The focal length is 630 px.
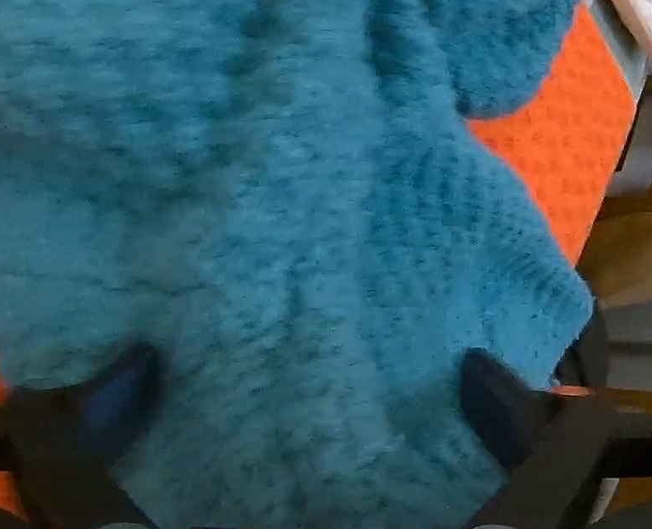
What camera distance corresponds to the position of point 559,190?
436 millimetres

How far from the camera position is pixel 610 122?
19.46 inches

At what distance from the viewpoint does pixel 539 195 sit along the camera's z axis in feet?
1.37

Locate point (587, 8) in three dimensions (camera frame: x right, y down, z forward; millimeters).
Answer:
(232, -220, 492)

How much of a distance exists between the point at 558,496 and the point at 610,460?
0.02m

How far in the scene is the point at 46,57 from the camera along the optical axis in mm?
137

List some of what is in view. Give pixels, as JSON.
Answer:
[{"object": "fuzzy teal knit sweater", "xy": [195, 22]}]

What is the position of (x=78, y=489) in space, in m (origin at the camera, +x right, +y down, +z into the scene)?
(-0.030, 0.028, 0.071)

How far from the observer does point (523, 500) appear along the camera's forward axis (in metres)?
0.07

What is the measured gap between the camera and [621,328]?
4.001 ft

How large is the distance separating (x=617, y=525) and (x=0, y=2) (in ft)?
0.55

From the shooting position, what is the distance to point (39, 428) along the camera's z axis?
8.5 cm

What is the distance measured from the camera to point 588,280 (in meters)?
0.93
